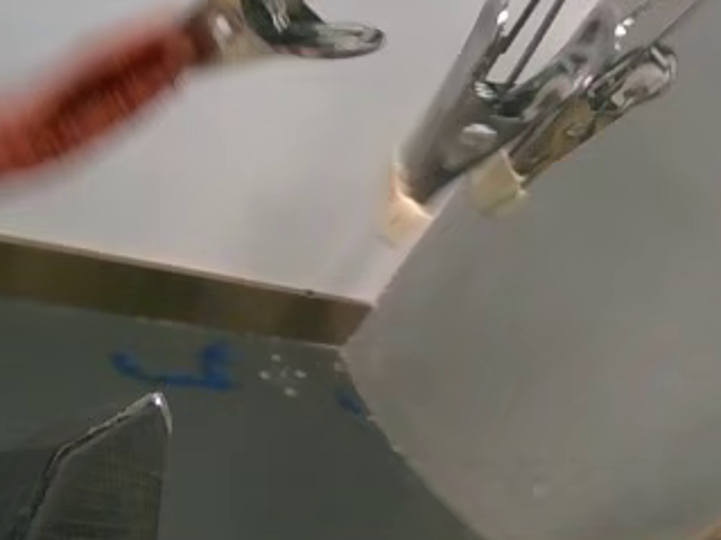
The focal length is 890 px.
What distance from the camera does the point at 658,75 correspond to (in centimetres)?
17.9

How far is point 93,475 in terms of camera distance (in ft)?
0.28

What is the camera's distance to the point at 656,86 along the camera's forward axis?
0.594 feet

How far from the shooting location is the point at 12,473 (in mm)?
78

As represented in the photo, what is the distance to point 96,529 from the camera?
0.270 ft

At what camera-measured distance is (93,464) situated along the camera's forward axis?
85 mm

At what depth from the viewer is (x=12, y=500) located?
74 mm
